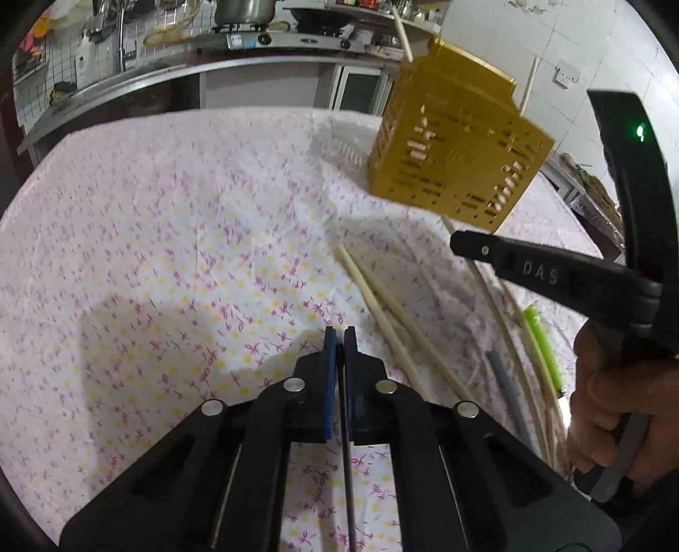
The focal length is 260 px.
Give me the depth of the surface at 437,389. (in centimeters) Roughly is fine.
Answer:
about 14 centimeters
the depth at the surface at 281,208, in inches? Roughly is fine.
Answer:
about 8 inches
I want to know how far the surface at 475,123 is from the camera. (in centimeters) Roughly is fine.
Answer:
about 17 centimeters
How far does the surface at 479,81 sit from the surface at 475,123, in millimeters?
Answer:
about 88 millimeters
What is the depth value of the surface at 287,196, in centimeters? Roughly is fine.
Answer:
about 20 centimeters
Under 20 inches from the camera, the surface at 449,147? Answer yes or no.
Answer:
yes
